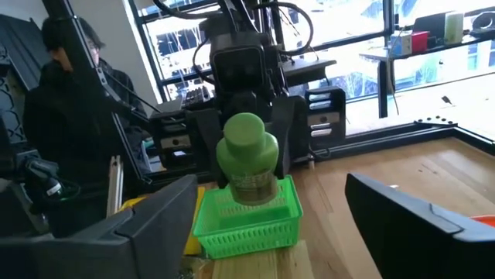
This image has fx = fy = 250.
Input: The green bottle and the green tray: which of them is farther from the lens?
(1) the green tray (2) the green bottle
Output: (1)
Input: What's the grasp width for the green bottle?
(1) 6.3 centimetres (2) 3.6 centimetres (3) 20.1 centimetres (4) 11.3 centimetres
Output: (2)
